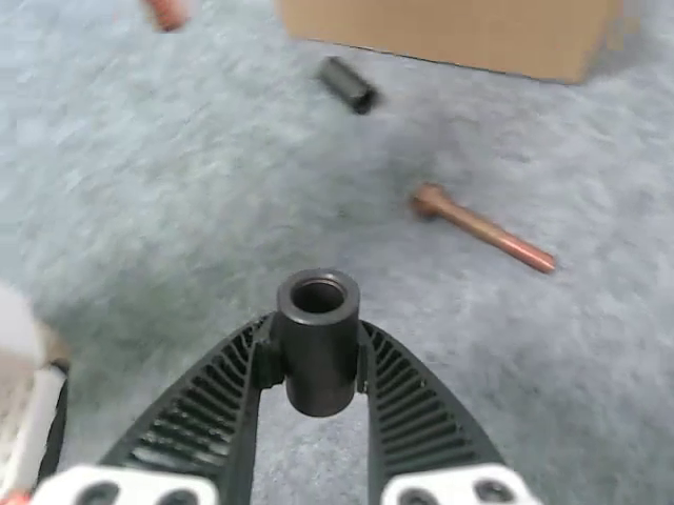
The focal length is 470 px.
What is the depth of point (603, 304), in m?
0.228
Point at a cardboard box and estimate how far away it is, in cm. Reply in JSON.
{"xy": [539, 39], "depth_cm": 25.5}
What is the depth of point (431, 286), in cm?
23.8
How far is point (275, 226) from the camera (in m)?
0.259
